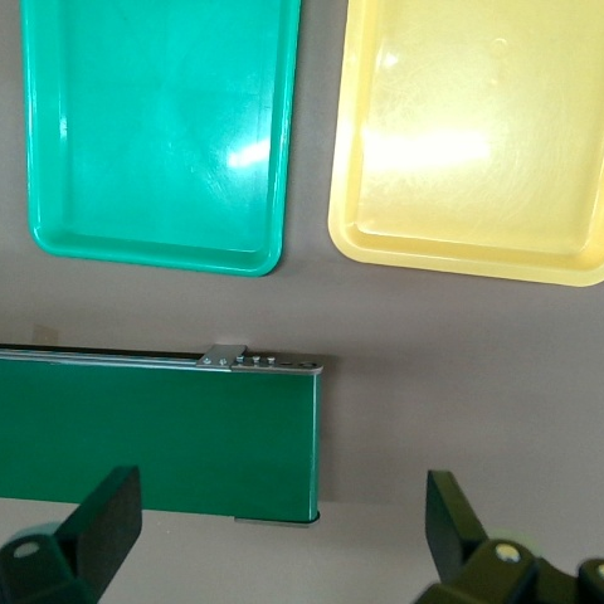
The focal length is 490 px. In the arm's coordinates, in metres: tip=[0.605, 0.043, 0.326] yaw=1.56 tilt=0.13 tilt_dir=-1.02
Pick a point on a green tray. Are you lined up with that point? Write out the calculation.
Green tray: at (159, 101)
Spot straight below the gripper: (342, 303)
Gap right in the picture ≈ -0.174 m
Gap up in the picture ≈ 0.196 m
Picture right, in the arm's axes = (cos(yaw), sin(yaw)) = (cos(1.56), sin(1.56)) = (0.011, 1.000)
Picture up, in the arm's axes = (-sin(yaw), cos(yaw)) = (-1.000, 0.011)
Move = gap right * picture right + gap up * picture up = -0.174 * (0.011, 1.000) + 0.196 * (-1.000, 0.011) = (-0.198, -0.172) m
New position = tip + move = (0.605, 0.043) + (-0.198, -0.172) = (0.407, -0.129) m
Length of the move = sqrt((-0.198)^2 + (-0.172)^2) = 0.262 m
Lined up (within 0.02 m)? 0.262 >= 0.02, so no
